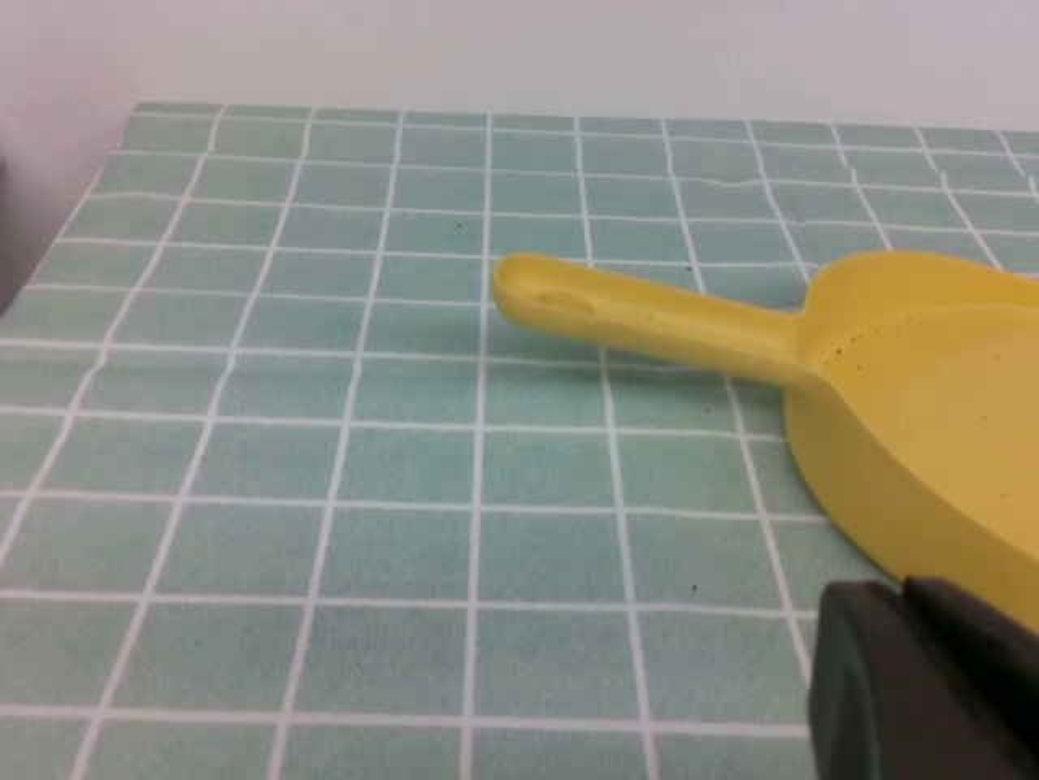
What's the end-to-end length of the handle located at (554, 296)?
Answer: 106mm
